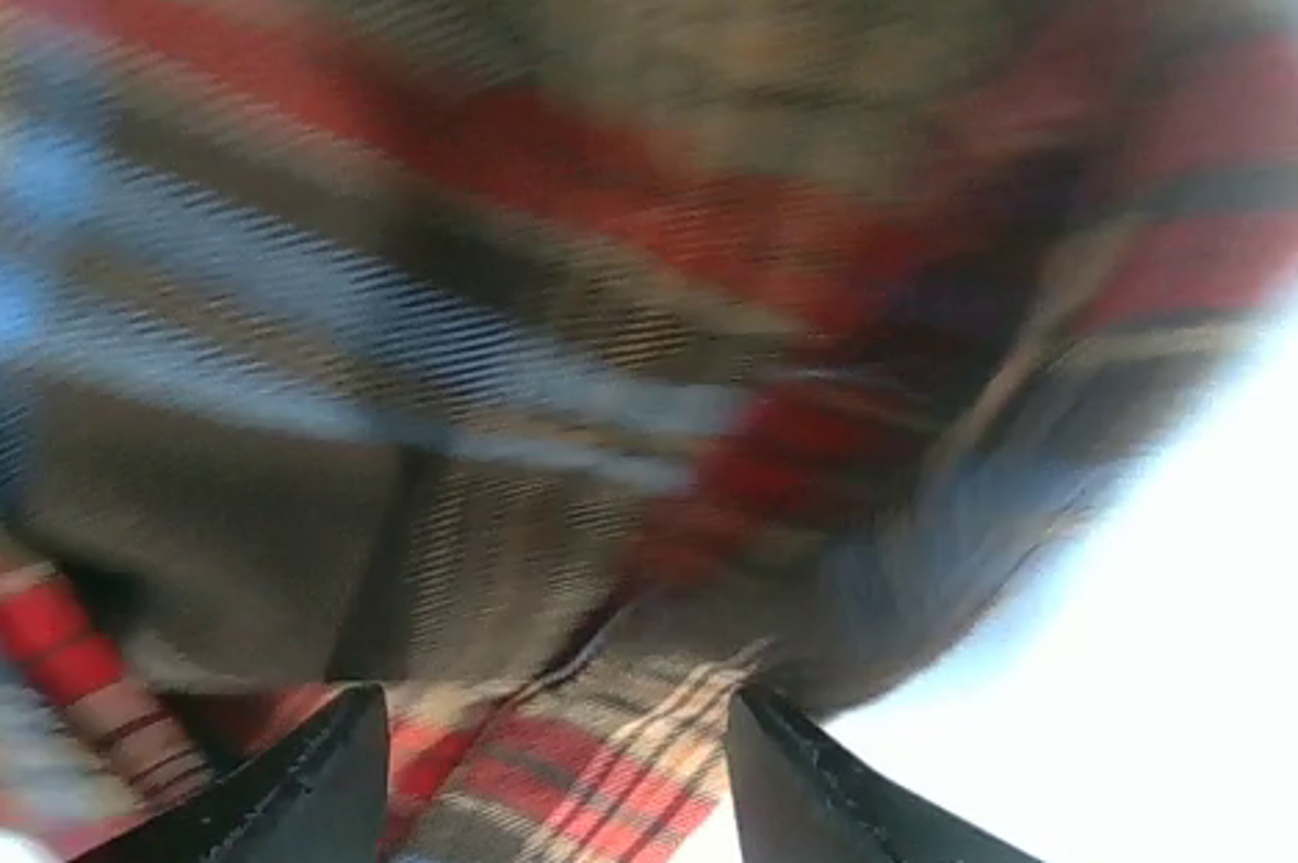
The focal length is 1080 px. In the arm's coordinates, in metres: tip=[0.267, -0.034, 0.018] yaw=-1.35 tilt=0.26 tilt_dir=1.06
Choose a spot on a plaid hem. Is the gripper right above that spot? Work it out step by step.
Plaid hem: pixel (554, 806)
Where the gripper would land: (555, 652)
Offset right in the picture ≈ 0.001 m
Offset up in the picture ≈ -0.026 m
Picture right, in the arm's axes = (cos(yaw), sin(yaw)) = (cos(-1.35), sin(-1.35)) = (0.219, -0.976)
Picture up, in the arm's axes = (-sin(yaw), cos(yaw)) = (0.976, 0.219)
Move = offset right × picture right + offset up × picture up = 0.001 × (0.219, -0.976) + (-0.026) × (0.976, 0.219) = (-0.025, -0.007) m
Goal = tip + move = (0.267, -0.034) + (-0.025, -0.007) = (0.242, -0.041) m
Length of the move = √((-0.025)² + (-0.007)²) = 0.026 m
Lined up (within 0.02 m)? 0.026 ≥ 0.02, so no
